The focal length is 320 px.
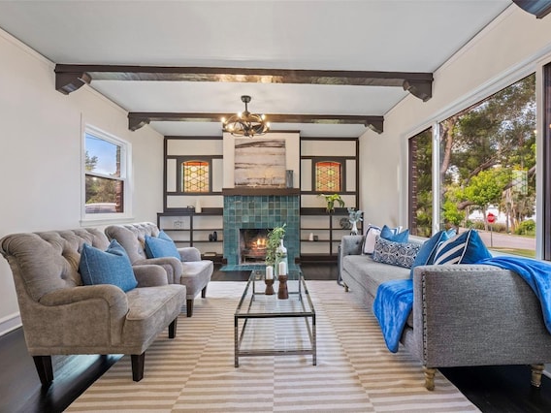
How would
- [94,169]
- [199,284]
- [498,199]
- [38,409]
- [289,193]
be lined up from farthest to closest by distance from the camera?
[289,193] → [94,169] → [199,284] → [498,199] → [38,409]

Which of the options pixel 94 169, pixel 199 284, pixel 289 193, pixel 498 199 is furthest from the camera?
pixel 289 193

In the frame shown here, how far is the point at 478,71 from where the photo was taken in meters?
2.84

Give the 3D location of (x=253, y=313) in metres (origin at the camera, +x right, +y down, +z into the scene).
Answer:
(-0.15, 0.76, 2.25)

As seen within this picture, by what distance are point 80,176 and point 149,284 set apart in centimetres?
210

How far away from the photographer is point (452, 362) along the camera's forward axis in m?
1.85

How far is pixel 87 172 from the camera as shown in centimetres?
438

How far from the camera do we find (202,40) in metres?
3.02

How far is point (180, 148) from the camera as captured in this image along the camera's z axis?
703 cm

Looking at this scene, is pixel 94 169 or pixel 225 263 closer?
pixel 94 169

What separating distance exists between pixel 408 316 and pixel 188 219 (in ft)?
18.3

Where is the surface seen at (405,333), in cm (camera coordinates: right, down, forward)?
(89, 86, 213)

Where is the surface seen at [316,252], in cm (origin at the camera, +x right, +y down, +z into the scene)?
(90, 100, 690)

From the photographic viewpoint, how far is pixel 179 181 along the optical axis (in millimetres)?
7028

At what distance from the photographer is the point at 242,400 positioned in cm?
182

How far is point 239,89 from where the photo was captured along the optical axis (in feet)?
14.0

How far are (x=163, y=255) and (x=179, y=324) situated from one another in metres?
0.79

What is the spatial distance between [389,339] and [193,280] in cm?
192

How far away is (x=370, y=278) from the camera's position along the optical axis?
299cm

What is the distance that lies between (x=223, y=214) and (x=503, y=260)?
515 cm

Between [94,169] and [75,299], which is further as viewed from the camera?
[94,169]

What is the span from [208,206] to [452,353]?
19.0ft

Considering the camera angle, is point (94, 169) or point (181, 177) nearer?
point (94, 169)
